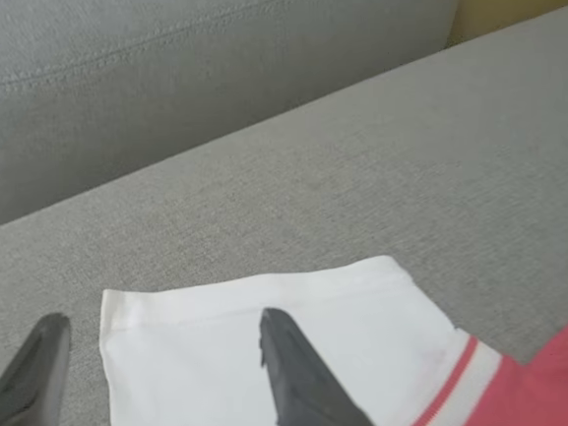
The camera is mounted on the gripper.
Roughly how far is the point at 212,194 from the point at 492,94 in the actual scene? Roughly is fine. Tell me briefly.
Around 189 mm.

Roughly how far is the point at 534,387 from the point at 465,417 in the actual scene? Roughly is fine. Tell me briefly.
Around 32 mm.

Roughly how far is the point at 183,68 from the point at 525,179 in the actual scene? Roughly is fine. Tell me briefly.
Around 252 mm.

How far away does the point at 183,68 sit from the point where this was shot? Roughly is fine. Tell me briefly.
It's about 399 mm away.

